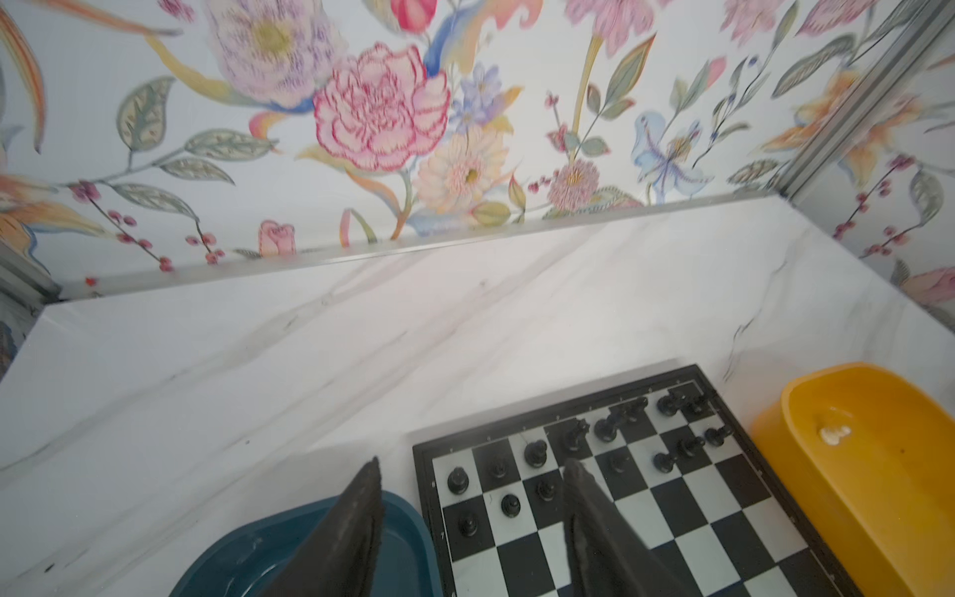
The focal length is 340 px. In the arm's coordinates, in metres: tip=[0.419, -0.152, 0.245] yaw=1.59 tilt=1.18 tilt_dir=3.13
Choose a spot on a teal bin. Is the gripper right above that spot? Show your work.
Teal bin: at (406, 553)
Where the gripper would land: (450, 557)
Gap right in the picture: about -0.034 m
Gap up in the picture: about 0.004 m
Picture right, in the arm's axes = (cos(yaw), sin(yaw)) = (cos(1.59), sin(1.59)) = (-0.019, 1.000)
Picture up, in the arm's axes = (-sin(yaw), cos(yaw)) = (-1.000, -0.019)
Move = gap right * picture right + gap up * picture up = -0.034 * (-0.019, 1.000) + 0.004 * (-1.000, -0.019) = (-0.003, -0.034) m
New position = tip + move = (0.419, -0.152) + (-0.003, -0.034) = (0.416, -0.186) m
Distance to move = sqrt((-0.003)^2 + (-0.034)^2) = 0.034 m
Lined up (within 0.02 m)? 0.034 >= 0.02, so no
